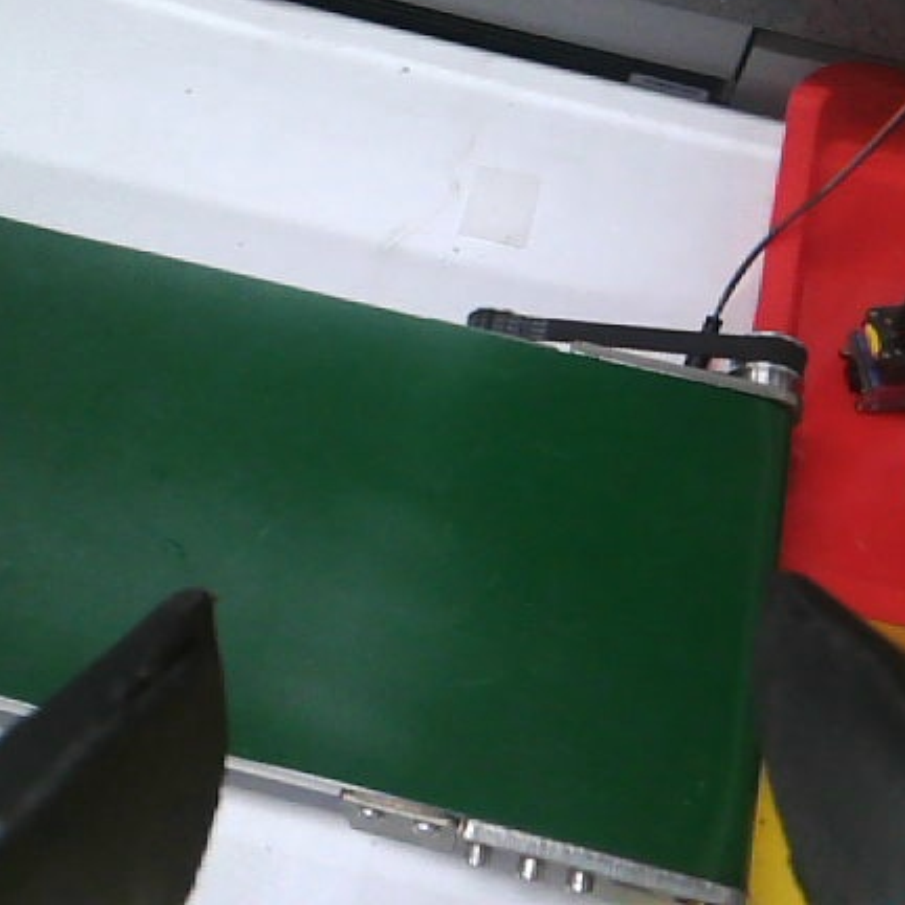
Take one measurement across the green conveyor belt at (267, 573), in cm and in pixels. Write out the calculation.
True size ~ 13.7 cm
Edges: (232, 727), (332, 301)
Size in the image = sqrt((332 - 232)**2 + (727 - 301)**2) = 438 px
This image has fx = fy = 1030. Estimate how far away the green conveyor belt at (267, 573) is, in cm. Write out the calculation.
Depth = focal length * true size / size in the image = 1030 * 13.7 / 438 = 32.2 cm
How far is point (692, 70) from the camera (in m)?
0.491
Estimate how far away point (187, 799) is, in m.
0.098
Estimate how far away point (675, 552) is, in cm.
31.4
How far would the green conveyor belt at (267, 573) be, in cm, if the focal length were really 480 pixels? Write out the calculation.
Depth = focal length * true size / size in the image = 480 * 13.7 / 438 = 15.0 cm
